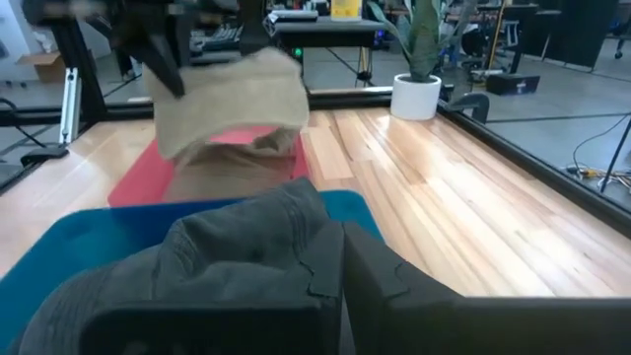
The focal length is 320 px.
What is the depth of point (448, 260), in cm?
31.4
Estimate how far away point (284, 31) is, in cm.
99.9
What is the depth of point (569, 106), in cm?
358.2
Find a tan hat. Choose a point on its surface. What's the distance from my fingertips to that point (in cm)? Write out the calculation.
Where the fingertips would meet: at (344, 234), depth ≈ 10.9 cm
Tan hat: at (246, 93), depth ≈ 30.8 cm
Forward = object depth - fingertip depth = 30.8 - 10.9 = 19.9 cm
Right of the fingertips ≈ -7.4 cm
Down from the fingertips ≈ -10.2 cm
Straight-line distance = √(forward² + right² + down²) = √(19.9² + (-7.4)² + (-10.2)²) = 23.6 cm
